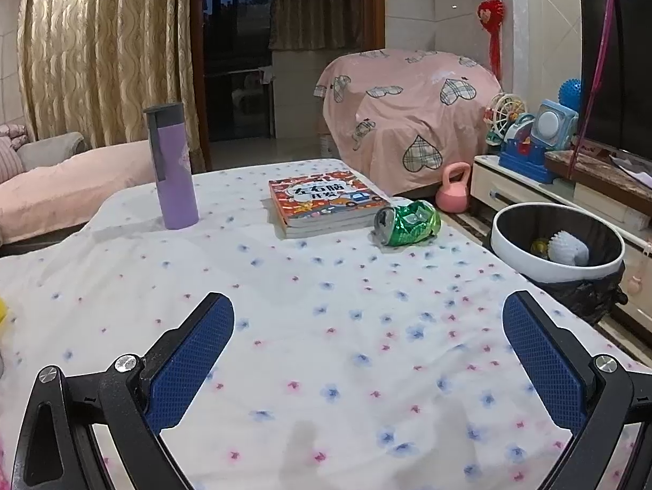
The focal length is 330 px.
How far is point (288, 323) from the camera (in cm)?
29.0
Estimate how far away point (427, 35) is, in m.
2.343
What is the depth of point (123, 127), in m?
1.839
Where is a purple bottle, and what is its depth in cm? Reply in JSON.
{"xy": [172, 167], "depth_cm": 42.2}
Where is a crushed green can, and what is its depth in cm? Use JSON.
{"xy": [408, 224], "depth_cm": 42.9}
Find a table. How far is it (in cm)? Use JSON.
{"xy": [328, 330], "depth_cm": 28.2}
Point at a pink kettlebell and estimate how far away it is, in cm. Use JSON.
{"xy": [453, 194], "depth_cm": 163.1}
